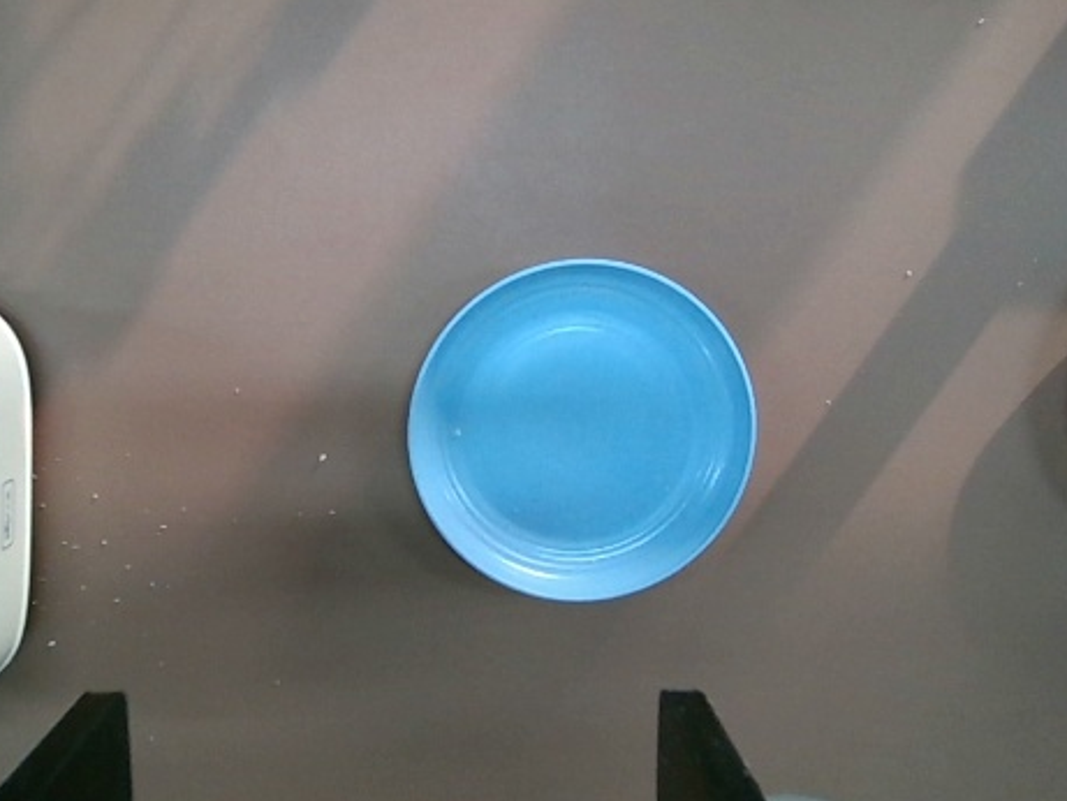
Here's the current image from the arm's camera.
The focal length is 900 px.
Prompt: Would a 10 centimetres slot accommodate the blue plate widthwise? Yes or no?
Response: no

